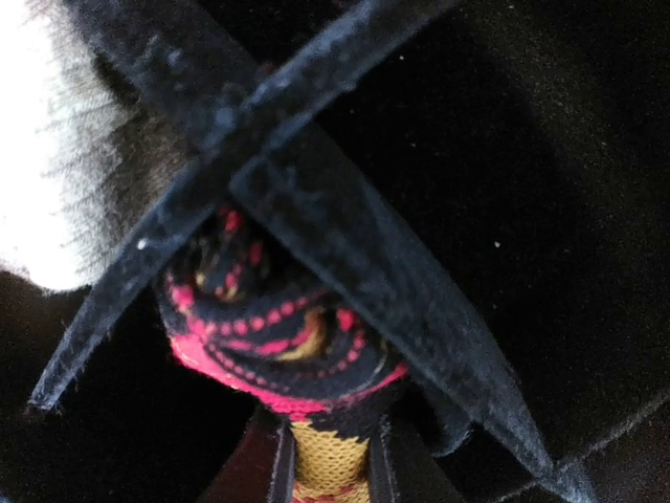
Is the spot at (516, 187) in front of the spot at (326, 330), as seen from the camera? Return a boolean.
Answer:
false
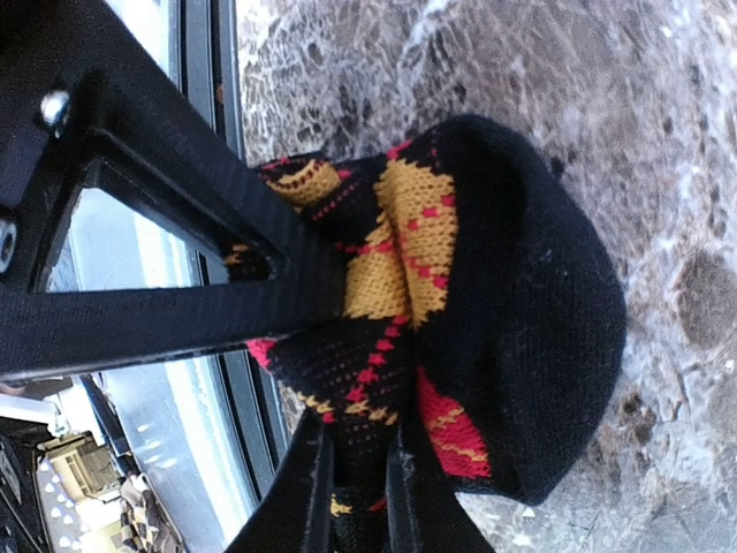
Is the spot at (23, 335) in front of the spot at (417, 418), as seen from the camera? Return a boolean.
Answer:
true
